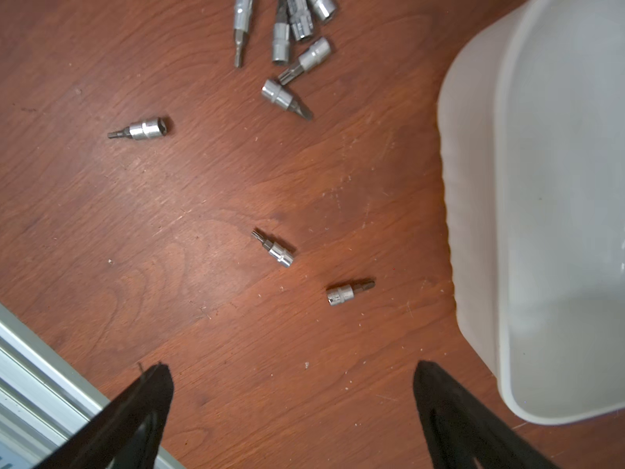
Quick check: how far is the surface at (x=447, y=216) from the surface at (x=20, y=385)?
36 cm
which is nearer, the surface at (x=447, y=216) or the surface at (x=306, y=440)
the surface at (x=447, y=216)
Could you estimate how far the surface at (x=20, y=385) is from the camera?
20 cm
Given 35 cm, is the surface at (x=315, y=431) nearer the camera than that?
yes
The surface at (x=8, y=98) is how far from the camera?
14 cm
Order the surface at (x=345, y=280) and the surface at (x=126, y=169) by distance to the camera: which is closest?
the surface at (x=126, y=169)
How much is the distance from the surface at (x=8, y=98) to the surface at (x=306, y=440)?
34 cm
How far is the surface at (x=315, y=431) to the surface at (x=345, y=280)?
16 cm
